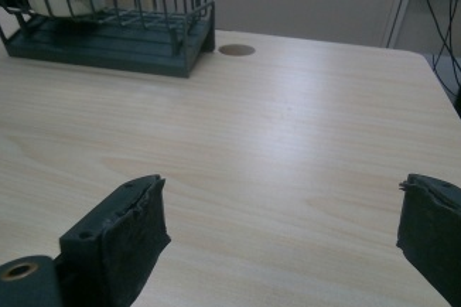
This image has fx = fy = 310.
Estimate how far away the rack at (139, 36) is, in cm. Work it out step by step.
Actual size ≈ 24.6 cm
Edges: (2, 38), (214, 38)
Size in pixels = 214 − 2 = 212 px
Distance = focal length × actual size ÷ size in pixels = 310 × 24.6 ÷ 212 = 36.0 cm
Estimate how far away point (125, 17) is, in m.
0.374
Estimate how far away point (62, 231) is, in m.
0.167
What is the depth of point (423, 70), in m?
0.380
